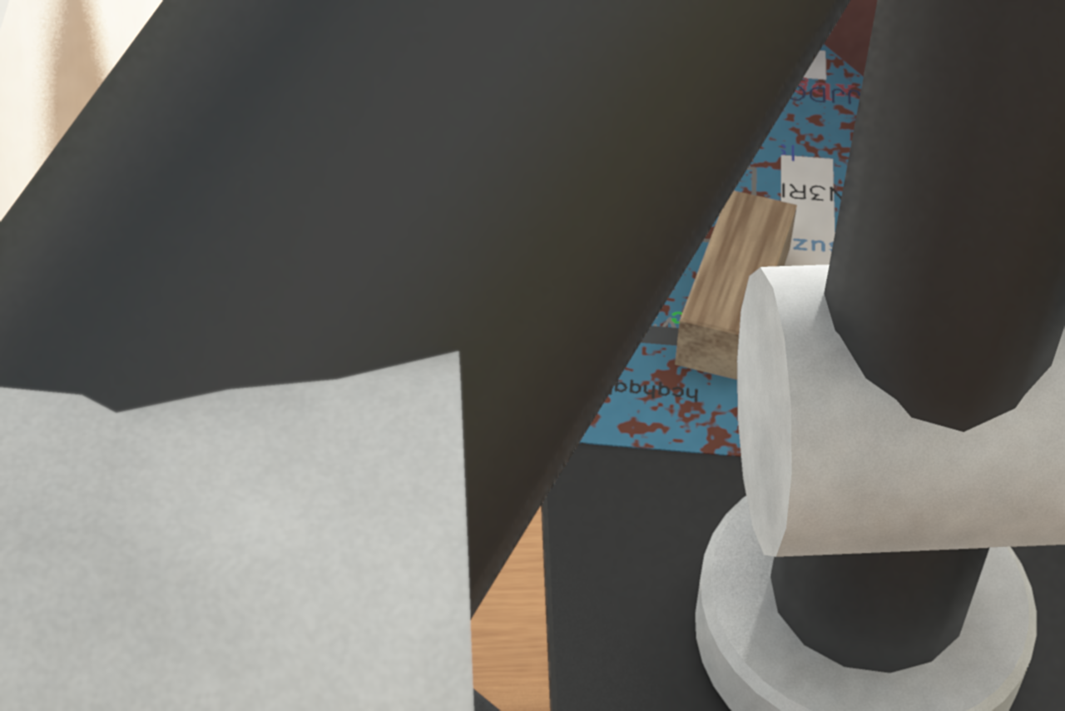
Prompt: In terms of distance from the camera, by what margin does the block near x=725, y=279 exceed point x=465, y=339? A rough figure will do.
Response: roughly 64 centimeters

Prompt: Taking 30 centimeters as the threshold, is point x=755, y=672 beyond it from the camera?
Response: yes

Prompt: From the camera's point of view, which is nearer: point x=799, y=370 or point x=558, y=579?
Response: point x=799, y=370

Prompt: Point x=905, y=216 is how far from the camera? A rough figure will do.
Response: roughly 52 centimeters

